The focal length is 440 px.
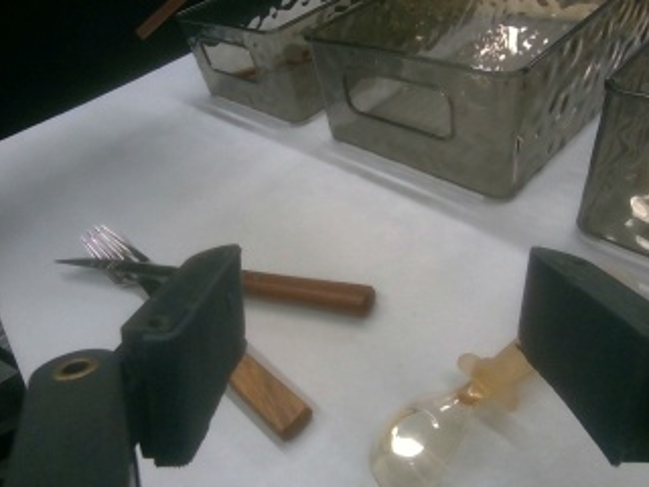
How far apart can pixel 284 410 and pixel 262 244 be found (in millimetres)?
115

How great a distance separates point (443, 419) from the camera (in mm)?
161

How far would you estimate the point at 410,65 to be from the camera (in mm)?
232

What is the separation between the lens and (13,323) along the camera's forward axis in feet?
0.869

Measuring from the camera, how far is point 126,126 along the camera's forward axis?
436 mm

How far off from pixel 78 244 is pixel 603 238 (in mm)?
321

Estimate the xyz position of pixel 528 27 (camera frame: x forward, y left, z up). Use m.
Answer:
(0.403, -0.191, 0.202)

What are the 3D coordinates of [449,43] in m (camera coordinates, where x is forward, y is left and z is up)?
(0.386, -0.111, 0.178)

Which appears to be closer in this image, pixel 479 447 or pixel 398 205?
pixel 479 447

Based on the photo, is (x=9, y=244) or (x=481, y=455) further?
(x=9, y=244)

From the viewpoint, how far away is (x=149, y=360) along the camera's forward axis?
66 mm

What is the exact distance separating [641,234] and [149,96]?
0.465m

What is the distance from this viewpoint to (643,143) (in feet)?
0.540

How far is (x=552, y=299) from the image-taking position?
0.288 feet

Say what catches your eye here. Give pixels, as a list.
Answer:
- clear spoon (441, 416)

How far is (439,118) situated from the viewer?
254 mm

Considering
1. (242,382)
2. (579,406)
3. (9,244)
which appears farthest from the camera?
(9,244)

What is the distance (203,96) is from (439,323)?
1.164ft
